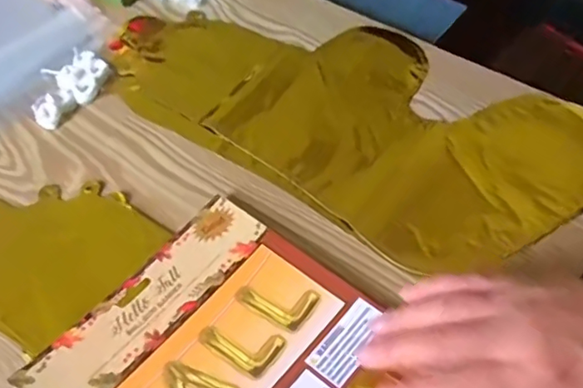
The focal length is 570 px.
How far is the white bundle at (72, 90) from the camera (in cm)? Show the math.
Opposite edges: (34, 119), (108, 63)
True size ≈ 8.2 cm
Size in the image = √((108 − 34)² + (119 − 63)²) = 93 px
Distance = focal length × true size / size in the image = 570 × 8.2 / 93 = 50.3 cm
